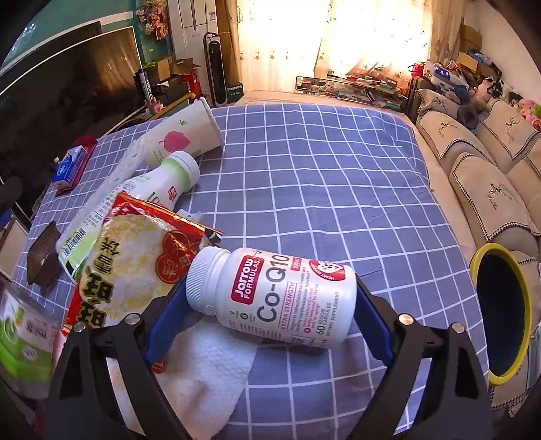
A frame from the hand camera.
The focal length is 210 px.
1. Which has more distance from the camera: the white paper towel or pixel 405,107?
pixel 405,107
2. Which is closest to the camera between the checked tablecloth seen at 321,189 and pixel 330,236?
pixel 330,236
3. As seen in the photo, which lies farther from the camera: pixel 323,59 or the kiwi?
Not found
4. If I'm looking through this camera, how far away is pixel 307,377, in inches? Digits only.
3.9
